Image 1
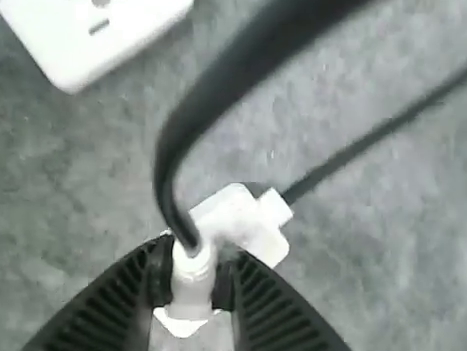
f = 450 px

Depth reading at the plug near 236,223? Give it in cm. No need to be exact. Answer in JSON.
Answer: {"result_cm": 14}
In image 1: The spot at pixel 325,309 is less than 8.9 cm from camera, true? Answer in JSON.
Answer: {"result": false}
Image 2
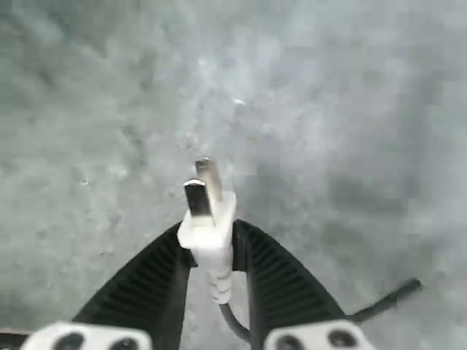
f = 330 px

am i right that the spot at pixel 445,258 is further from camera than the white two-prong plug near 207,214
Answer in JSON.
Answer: {"result": true}
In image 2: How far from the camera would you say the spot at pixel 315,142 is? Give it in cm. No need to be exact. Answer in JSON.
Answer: {"result_cm": 14}
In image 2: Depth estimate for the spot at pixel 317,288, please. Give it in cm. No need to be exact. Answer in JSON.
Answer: {"result_cm": 9}
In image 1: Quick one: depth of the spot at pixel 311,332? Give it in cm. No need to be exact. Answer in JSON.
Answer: {"result_cm": 9}
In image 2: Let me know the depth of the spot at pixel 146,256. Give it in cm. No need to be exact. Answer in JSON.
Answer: {"result_cm": 10}
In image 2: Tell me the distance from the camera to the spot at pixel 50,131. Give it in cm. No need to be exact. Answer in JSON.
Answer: {"result_cm": 13}
